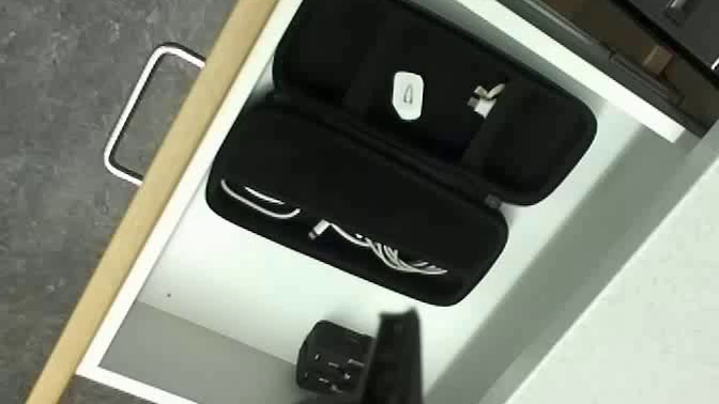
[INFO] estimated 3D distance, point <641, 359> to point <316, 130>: 28.0 cm
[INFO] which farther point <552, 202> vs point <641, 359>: Point <552, 202>
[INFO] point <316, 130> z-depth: 57.5 cm
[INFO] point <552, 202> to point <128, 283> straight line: 32.0 cm
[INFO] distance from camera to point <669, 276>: 48.4 cm
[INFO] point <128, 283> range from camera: 54.8 cm
